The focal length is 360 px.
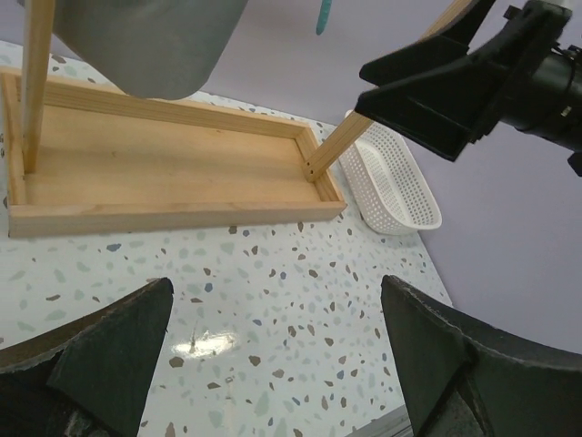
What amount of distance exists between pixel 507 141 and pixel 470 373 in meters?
0.907

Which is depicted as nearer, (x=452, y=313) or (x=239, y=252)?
(x=452, y=313)

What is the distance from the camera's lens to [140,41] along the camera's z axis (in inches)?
13.36

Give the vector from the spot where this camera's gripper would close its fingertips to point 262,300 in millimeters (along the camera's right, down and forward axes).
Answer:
(-49, 106, 436)

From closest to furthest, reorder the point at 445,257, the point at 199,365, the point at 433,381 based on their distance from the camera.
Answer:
the point at 433,381 → the point at 199,365 → the point at 445,257

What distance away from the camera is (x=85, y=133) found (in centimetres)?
54.4

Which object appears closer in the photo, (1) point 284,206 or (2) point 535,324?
(1) point 284,206

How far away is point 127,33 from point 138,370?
34.3 centimetres

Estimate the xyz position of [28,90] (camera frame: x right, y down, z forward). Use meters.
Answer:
(-0.284, -0.138, 0.371)

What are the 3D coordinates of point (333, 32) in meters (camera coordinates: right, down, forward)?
(0.077, -0.400, 0.746)

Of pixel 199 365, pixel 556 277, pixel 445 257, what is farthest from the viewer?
pixel 445 257

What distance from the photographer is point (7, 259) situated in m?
0.411

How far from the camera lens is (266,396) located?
50.6 cm

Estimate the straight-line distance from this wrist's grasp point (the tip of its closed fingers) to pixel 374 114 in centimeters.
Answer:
16.0

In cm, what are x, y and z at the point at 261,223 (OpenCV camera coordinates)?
(-6.6, 0.4, 66.2)

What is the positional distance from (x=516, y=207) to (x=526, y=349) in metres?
0.870

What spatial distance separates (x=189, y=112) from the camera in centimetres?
65.7

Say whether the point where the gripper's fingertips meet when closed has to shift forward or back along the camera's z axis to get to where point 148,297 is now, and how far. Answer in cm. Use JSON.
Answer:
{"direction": "back", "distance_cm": 2.6}

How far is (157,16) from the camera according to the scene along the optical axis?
1.048ft

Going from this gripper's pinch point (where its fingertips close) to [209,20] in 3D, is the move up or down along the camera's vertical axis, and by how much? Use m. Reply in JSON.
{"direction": "up", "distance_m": 0.194}

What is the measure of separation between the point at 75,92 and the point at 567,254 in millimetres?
965

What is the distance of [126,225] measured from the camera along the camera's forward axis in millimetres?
493

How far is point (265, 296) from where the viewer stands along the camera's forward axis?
1.945ft

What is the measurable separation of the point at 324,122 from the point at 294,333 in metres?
0.627

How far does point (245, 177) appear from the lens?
2.290ft

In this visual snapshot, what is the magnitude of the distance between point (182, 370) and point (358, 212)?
1.813ft

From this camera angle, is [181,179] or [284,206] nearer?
[181,179]
